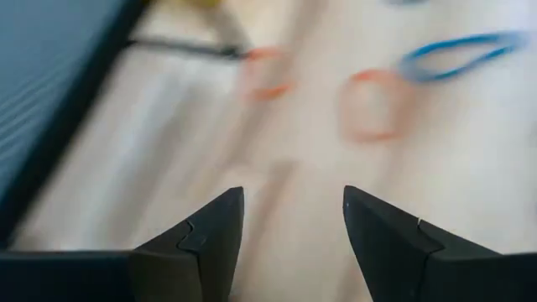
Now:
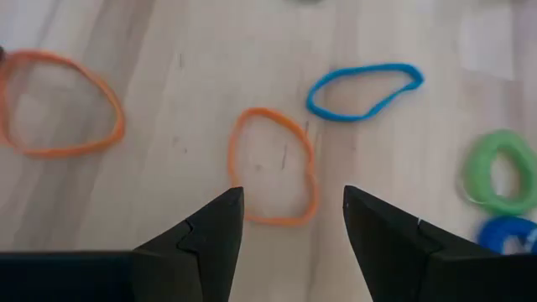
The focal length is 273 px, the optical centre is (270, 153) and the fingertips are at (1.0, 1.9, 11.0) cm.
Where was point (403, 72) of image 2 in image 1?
[492, 41]
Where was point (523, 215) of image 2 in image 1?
out of view
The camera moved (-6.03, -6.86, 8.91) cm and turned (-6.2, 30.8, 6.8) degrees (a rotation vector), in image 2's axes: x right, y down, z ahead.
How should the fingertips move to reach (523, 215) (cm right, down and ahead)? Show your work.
Same point in image 1: out of view, so can't triangulate
Depth by eye ≈ 16.2 cm
Right of the camera ≈ 15.2 cm
Down from the camera ≈ 3.7 cm
From the fingertips = (right, down, depth) − fingertips = (15.2, 3.7, 16.2) − (1.0, 1.9, 11.0) = (14.2, 1.8, 5.2) cm
Would the fingertips close on that exact spot? no
